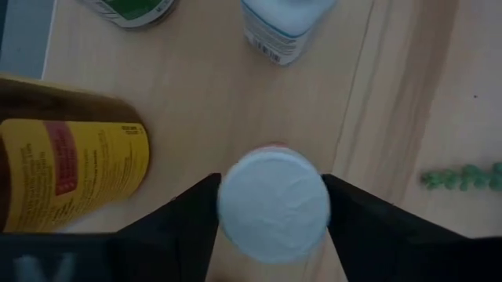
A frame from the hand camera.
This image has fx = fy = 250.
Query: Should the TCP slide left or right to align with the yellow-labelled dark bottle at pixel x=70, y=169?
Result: Left
